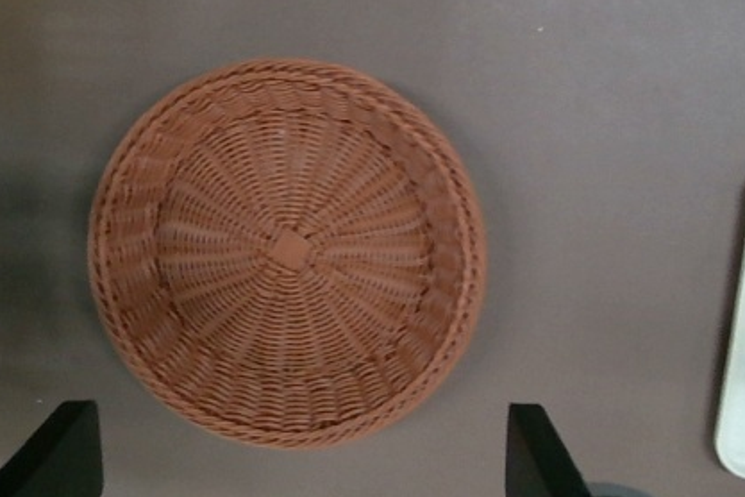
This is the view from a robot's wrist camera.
**By how much should the gripper move forward to bring its tips level with the basket at (288, 251), in inches? Leave out the unit.**
15

**gripper has to go left to reach the basket at (288, 251)? Write 1 for yes and 0 for no.**
1

